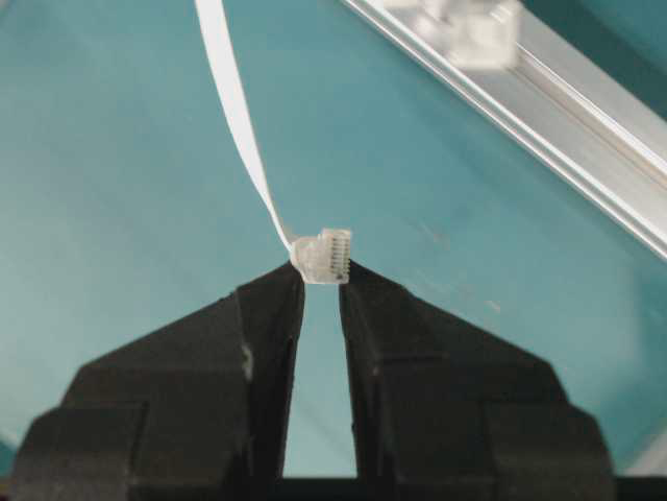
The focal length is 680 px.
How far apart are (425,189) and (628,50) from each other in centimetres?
8.8

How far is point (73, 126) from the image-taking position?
0.261m

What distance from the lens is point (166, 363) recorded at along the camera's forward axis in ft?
0.274

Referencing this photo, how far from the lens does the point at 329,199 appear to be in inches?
10.11

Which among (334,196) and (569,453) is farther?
(334,196)

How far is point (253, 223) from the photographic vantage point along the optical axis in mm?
260

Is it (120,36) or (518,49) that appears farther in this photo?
(120,36)

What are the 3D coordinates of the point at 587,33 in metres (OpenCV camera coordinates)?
(0.093, -0.082, 0.244)

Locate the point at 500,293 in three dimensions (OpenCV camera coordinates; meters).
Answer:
(0.065, 0.013, 0.255)

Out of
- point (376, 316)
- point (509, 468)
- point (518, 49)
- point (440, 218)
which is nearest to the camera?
point (509, 468)

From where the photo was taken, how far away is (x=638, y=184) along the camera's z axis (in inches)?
8.80

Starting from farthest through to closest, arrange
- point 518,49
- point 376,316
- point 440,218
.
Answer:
1. point 440,218
2. point 518,49
3. point 376,316

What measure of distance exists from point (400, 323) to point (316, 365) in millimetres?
166

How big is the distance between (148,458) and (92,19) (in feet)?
0.755

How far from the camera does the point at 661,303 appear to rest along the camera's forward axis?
251 mm

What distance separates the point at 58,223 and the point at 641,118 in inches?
8.45

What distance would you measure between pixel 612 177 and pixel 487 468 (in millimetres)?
180

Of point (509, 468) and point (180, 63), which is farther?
point (180, 63)

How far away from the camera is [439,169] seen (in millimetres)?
253

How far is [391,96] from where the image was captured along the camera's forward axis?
0.251 meters

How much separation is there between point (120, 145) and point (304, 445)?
0.449 feet

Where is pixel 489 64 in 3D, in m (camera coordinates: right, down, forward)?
(0.053, -0.065, 0.224)

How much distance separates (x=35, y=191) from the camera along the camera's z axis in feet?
0.867
